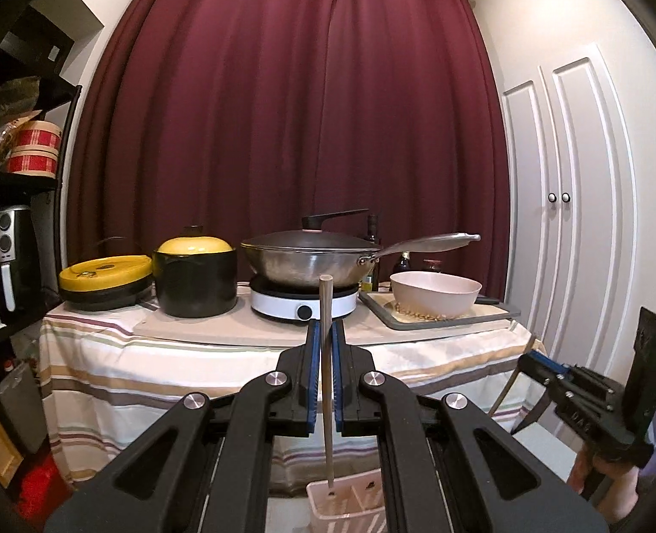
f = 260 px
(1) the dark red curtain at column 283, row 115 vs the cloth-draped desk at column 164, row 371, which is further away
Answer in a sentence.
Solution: Of the dark red curtain at column 283, row 115 and the cloth-draped desk at column 164, row 371, the more distant from the viewpoint is the dark red curtain.
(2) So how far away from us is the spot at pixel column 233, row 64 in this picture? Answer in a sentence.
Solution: The depth of the spot at pixel column 233, row 64 is 736 mm.
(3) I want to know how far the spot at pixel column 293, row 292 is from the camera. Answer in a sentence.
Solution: Along the camera's viewing axis, the spot at pixel column 293, row 292 is 515 mm out.
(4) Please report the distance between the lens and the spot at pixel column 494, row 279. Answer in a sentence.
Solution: The picture puts the spot at pixel column 494, row 279 at a depth of 876 mm.
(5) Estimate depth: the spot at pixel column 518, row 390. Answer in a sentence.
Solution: From the look of it, the spot at pixel column 518, row 390 is 469 mm from the camera.
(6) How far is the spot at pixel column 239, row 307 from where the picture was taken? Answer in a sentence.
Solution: The distance from the camera to the spot at pixel column 239, row 307 is 613 mm.
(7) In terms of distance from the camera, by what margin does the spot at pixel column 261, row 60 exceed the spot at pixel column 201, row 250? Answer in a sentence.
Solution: The depth gap between the spot at pixel column 201, row 250 and the farther spot at pixel column 261, row 60 is 204 mm.
